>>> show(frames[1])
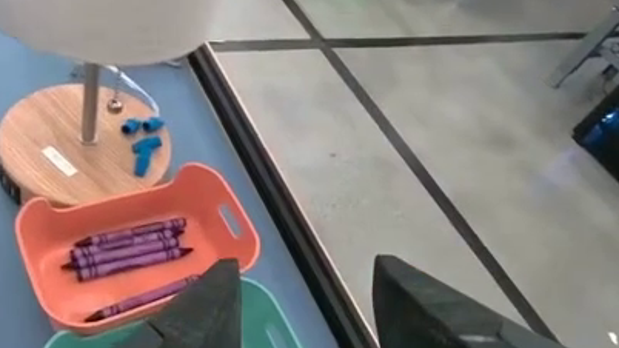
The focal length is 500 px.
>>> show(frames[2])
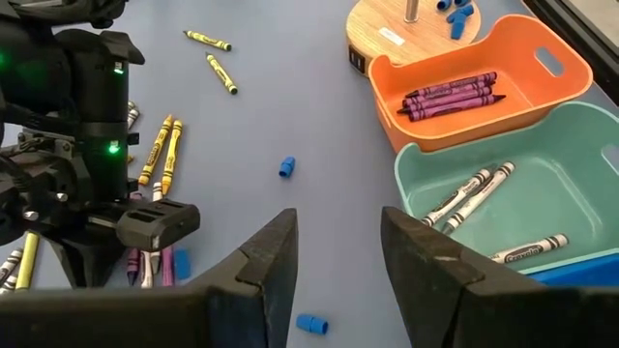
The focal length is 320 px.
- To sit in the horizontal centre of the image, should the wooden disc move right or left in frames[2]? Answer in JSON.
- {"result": "left"}
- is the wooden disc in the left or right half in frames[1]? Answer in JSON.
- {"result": "left"}
